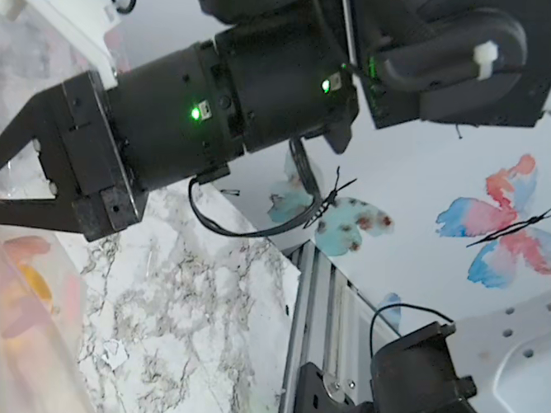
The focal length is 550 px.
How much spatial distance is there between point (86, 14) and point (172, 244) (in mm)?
292

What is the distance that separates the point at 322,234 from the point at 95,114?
0.546m

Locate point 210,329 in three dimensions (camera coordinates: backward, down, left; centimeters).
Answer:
(-48.7, 10.3, 5.9)

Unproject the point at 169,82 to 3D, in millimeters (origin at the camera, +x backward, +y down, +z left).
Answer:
(-241, -49, 47)

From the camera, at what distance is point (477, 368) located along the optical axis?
1.311ft

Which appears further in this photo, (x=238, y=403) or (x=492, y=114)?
(x=238, y=403)

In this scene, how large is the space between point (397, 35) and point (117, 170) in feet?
0.388

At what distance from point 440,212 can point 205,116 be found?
0.528m

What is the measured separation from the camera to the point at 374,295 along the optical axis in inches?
30.78

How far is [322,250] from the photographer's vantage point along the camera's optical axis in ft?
2.488

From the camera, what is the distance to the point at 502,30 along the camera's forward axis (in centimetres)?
23.2

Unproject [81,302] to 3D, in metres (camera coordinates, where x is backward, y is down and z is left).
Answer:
(-0.363, 0.062, 0.135)

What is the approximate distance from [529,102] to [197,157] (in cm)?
12.8

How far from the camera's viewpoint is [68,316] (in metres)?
0.323

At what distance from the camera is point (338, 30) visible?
0.243m

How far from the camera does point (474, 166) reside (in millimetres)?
695

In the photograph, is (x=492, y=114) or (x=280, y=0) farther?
(x=492, y=114)

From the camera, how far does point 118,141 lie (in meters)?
0.238

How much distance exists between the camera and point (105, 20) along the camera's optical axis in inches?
9.91

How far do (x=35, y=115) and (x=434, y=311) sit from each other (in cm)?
64.9

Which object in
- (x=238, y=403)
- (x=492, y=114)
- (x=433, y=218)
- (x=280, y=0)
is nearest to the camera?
(x=280, y=0)

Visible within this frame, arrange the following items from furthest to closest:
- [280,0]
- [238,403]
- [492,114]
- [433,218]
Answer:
[433,218]
[238,403]
[492,114]
[280,0]
